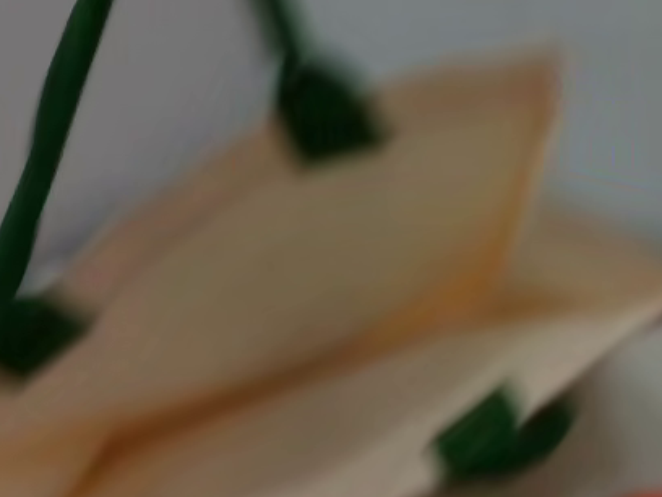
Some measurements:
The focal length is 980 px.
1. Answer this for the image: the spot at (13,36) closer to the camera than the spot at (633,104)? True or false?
false
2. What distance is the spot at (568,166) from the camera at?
The spot at (568,166) sits about 0.697 m away.
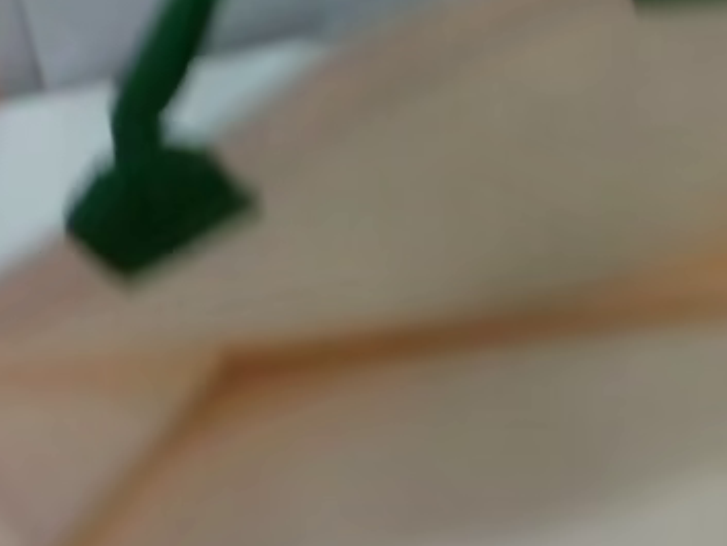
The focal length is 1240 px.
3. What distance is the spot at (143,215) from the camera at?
The spot at (143,215) sits about 0.320 m away.
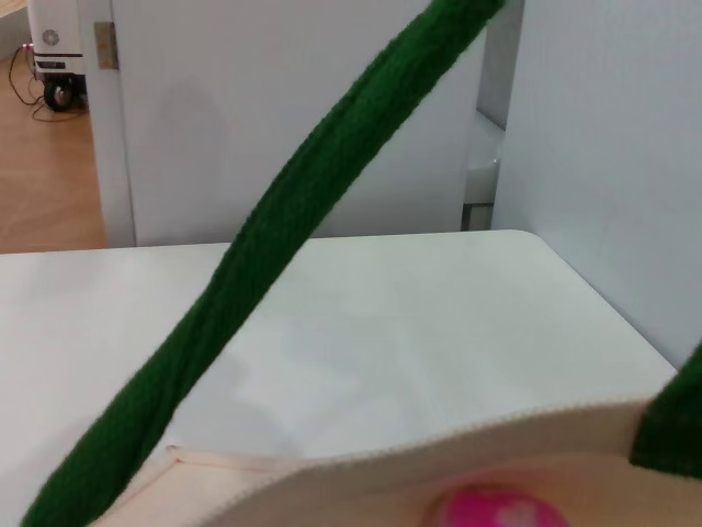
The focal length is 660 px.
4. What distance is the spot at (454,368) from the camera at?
The spot at (454,368) sits about 0.500 m away.
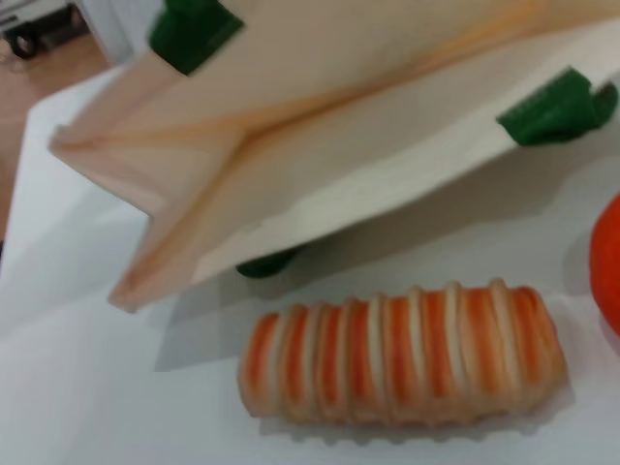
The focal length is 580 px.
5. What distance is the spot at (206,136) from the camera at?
The spot at (206,136) sits about 0.398 m away.
